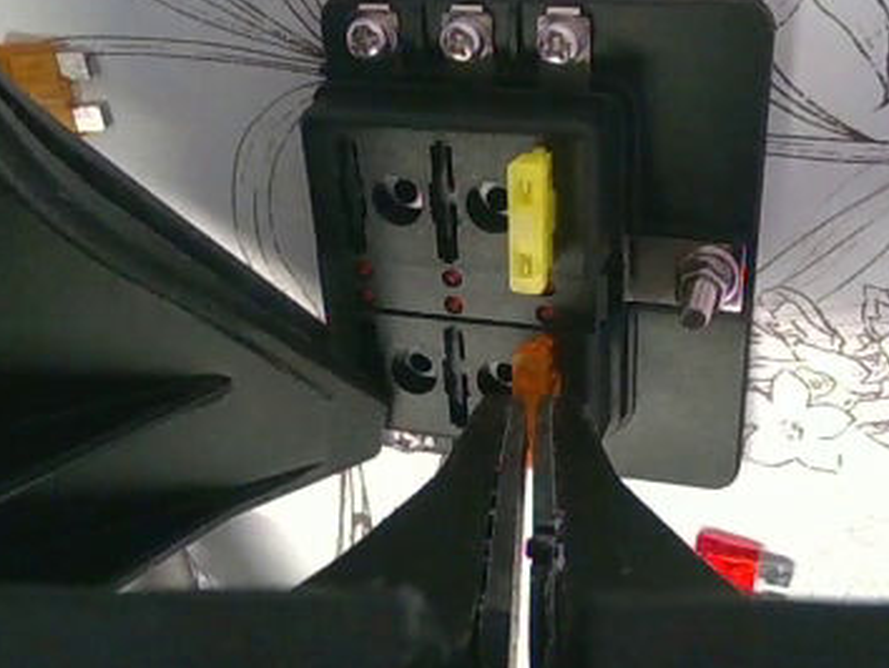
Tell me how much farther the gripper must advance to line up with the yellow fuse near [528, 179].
0.018 m
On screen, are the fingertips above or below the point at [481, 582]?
above
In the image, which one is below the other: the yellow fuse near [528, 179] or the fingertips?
the fingertips
